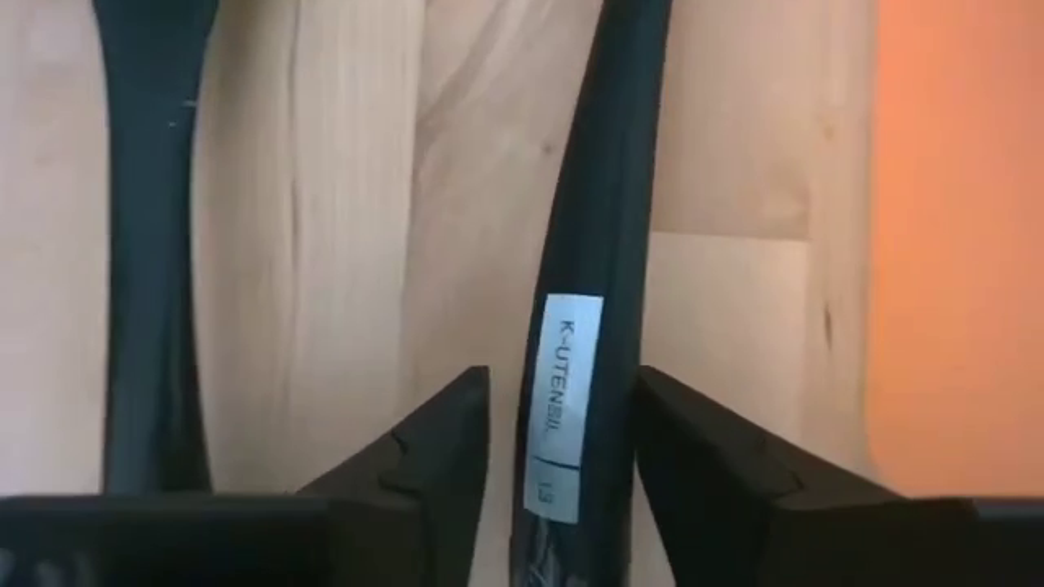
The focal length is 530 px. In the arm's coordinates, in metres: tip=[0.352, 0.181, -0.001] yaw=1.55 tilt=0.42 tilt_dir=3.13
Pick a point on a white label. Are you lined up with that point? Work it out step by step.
White label: at (571, 323)
Where the gripper would land: (568, 384)
Gap right in the image ≈ 0.000 m
Gap up in the image ≈ 0.012 m
Image right, in the arm's axes = (cos(yaw), sin(yaw)) = (cos(1.55), sin(1.55)) = (0.021, 1.000)
Image up, in the arm's axes = (-sin(yaw), cos(yaw)) = (-1.000, 0.021)
Move = gap right × image right + gap up × image up = 0.000 × (0.021, 1.000) + 0.012 × (-1.000, 0.021) = (-0.012, 0.000) m
Goal = tip + move = (0.352, 0.181) + (-0.012, 0.000) = (0.340, 0.181) m
Length of the move = √((-0.012)² + 0.000²) = 0.012 m
Lined up (within 0.02 m)? 0.012 < 0.02, so yes
